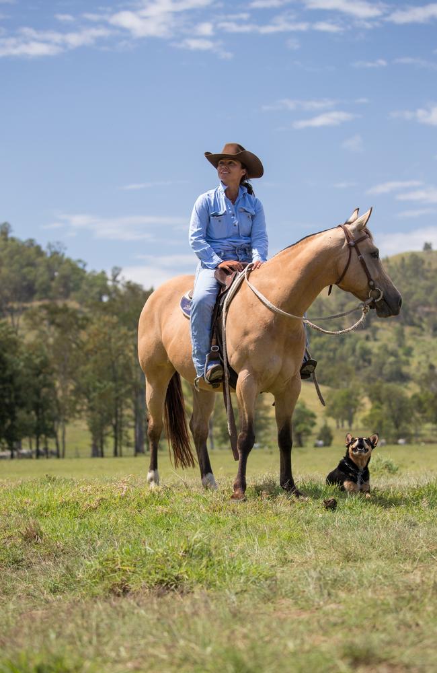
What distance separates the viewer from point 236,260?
9883 millimetres

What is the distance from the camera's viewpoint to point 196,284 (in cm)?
956

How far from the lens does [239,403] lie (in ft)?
28.4

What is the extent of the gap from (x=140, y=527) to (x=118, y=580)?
1613mm

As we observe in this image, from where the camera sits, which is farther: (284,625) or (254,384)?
(254,384)

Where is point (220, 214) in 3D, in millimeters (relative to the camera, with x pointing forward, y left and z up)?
(9695, -30, 1576)

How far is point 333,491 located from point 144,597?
4.48m

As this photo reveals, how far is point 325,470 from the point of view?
63.8 feet

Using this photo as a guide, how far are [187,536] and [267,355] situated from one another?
8.84ft

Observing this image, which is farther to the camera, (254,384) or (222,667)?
(254,384)

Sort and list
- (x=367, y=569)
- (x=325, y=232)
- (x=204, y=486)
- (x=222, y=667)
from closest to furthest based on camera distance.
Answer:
(x=222, y=667)
(x=367, y=569)
(x=325, y=232)
(x=204, y=486)

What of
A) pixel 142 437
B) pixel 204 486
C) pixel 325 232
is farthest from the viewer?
pixel 142 437

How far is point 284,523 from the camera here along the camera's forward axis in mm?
7176

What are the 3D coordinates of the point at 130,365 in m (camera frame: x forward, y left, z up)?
(62.03, 7.30, -2.36)

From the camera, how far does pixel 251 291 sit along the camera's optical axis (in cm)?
893

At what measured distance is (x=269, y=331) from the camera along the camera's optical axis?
28.1 ft

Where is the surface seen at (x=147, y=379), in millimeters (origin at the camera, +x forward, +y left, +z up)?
(11594, 1095, -670)

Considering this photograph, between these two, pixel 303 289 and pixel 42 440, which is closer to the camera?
pixel 303 289

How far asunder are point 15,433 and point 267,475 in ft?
148

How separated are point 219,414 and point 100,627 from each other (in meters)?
66.2

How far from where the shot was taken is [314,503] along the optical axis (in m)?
8.15

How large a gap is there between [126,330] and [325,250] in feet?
179

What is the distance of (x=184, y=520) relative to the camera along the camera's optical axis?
7.43 m
